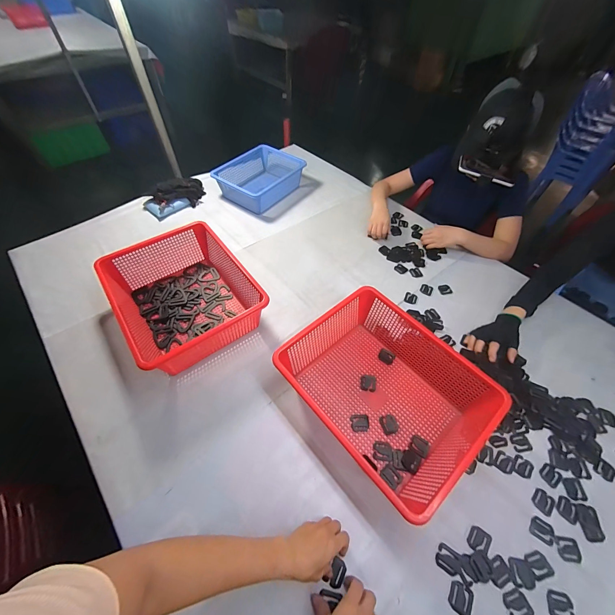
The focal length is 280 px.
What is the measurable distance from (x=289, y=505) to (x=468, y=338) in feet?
1.908

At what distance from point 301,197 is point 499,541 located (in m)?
1.108

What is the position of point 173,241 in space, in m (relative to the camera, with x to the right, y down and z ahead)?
(-0.386, -0.190, 0.803)

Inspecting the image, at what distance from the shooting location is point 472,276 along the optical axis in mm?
870

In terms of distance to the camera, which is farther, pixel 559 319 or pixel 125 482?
pixel 559 319

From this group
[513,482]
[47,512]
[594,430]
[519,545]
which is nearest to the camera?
[519,545]

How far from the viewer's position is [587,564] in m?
0.489

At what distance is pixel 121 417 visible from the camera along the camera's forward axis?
0.613 m

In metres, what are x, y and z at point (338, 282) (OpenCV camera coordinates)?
(0.096, -0.077, 0.857)

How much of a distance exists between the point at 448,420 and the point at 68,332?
3.139ft

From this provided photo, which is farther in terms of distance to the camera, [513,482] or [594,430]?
[594,430]

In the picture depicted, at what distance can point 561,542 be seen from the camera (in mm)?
507

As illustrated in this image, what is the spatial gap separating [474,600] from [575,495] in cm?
29.0

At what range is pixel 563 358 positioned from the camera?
2.358 feet

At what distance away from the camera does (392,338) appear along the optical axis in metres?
0.721

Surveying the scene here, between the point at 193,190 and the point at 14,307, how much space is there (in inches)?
25.75

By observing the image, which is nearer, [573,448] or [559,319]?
[573,448]

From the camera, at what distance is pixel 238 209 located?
3.514ft

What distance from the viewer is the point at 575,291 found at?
1008 mm

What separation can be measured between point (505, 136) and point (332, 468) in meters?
0.928

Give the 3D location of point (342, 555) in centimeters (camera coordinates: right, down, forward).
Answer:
(5.9, 42.5, 47.7)

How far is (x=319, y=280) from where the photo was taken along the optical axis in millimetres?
870

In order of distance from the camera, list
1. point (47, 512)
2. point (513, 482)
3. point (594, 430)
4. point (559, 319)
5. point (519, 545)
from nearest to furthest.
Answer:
1. point (519, 545)
2. point (513, 482)
3. point (594, 430)
4. point (559, 319)
5. point (47, 512)
